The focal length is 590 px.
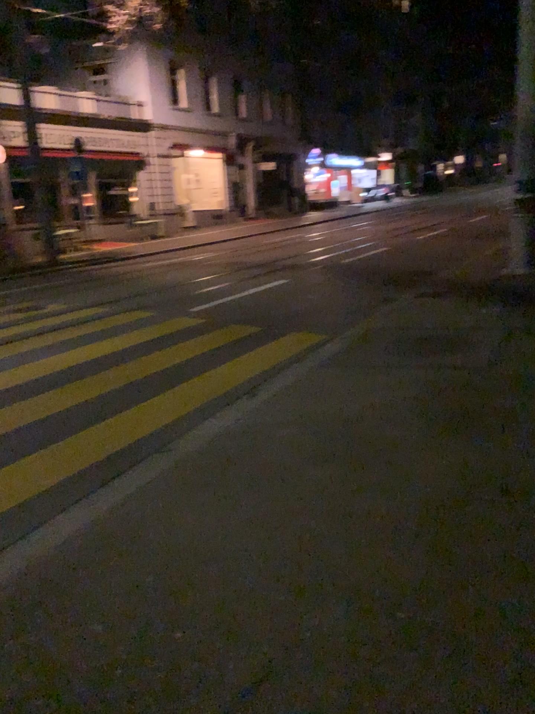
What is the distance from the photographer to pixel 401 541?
281 centimetres

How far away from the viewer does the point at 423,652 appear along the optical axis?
6.88ft

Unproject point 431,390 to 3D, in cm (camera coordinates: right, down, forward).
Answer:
(136, 34, 488)

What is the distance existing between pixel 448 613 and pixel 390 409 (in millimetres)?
2351

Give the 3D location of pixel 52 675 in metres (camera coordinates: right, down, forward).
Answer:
(-0.77, 1.18, 2.14)

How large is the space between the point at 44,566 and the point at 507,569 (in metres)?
2.16

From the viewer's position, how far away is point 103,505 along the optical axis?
140 inches

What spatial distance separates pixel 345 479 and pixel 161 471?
1.24 meters

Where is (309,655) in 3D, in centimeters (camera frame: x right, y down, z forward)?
(15, 110, 212)

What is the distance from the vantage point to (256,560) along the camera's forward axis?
278 centimetres

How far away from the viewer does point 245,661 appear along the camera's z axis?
6.97 feet

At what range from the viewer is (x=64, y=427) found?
4809mm

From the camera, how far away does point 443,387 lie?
4918mm

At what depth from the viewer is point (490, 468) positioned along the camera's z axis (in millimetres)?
3463

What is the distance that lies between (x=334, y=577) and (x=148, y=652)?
837 millimetres

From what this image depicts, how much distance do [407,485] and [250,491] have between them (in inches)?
35.6

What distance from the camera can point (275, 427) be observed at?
4512 mm
